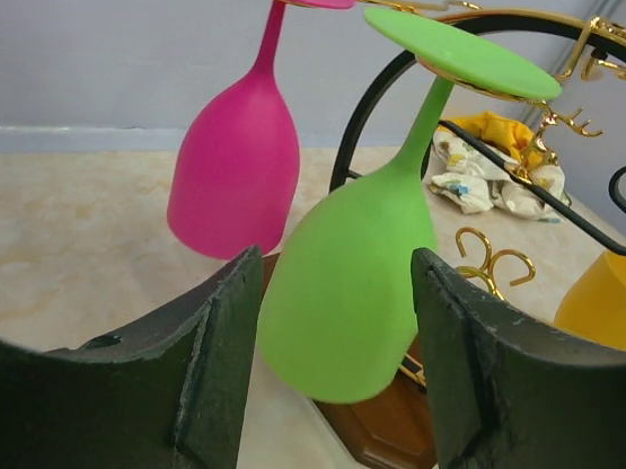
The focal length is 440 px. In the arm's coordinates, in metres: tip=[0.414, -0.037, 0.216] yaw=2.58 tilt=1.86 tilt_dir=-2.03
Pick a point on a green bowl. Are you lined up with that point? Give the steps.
Green bowl: pixel (346, 291)
Spot straight below the gripper: below the image
Gap right in the image ≈ 0.016 m
Gap up in the image ≈ 0.025 m
Image right, in the arm's axes = (cos(yaw), sin(yaw)) = (cos(2.58), sin(2.58)) = (-0.846, 0.533)
Image up, in the arm's axes = (-sin(yaw), cos(yaw)) = (-0.533, -0.846)
Move = gap right * image right + gap up * image up = 0.016 * (-0.846, 0.533) + 0.025 * (-0.533, -0.846) = (-0.027, -0.013) m
Target = tip + move = (0.414, -0.037) + (-0.027, -0.013) = (0.387, -0.050) m
Distance to move = sqrt((-0.027)^2 + (-0.013)^2) = 0.030 m
Lined up (within 0.02 m)? 0.030 >= 0.02, so no
